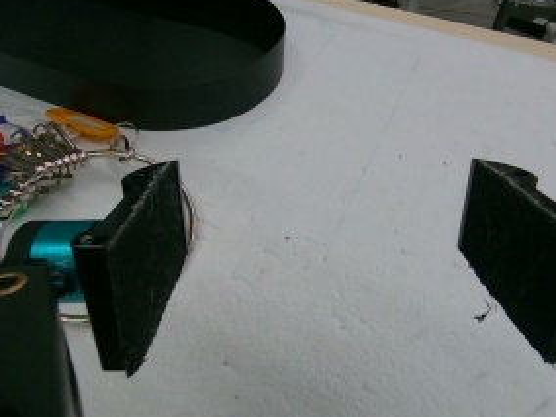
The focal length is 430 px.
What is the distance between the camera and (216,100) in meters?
0.251

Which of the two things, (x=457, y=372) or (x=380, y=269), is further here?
(x=380, y=269)

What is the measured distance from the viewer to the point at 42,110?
26.8 centimetres

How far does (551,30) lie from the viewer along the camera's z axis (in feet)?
5.455

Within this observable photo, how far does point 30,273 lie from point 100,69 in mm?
266

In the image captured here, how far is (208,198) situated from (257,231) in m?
0.034

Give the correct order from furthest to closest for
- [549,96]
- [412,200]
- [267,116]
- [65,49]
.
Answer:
[65,49] → [549,96] → [267,116] → [412,200]

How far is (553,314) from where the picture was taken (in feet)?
0.250

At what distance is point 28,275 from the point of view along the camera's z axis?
72 mm

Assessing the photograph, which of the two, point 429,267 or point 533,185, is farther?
point 429,267

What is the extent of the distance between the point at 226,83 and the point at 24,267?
0.625 feet

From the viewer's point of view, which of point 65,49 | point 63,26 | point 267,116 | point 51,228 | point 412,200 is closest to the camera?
point 51,228

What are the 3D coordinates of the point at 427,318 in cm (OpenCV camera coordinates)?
(6.3, 4.6, 17.5)

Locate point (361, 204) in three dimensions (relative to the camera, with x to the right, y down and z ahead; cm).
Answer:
(4.3, -0.2, 21.9)

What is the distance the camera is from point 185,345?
166 mm

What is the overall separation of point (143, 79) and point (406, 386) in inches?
9.81

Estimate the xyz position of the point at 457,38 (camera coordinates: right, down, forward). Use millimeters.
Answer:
(148, -141, 347)

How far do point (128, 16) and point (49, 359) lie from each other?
1.193ft

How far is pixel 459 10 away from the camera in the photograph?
1.901m

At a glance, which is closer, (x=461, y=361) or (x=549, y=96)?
(x=461, y=361)

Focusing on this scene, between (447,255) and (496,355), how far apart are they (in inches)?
1.93

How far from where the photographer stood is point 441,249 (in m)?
0.199

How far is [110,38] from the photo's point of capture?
331mm
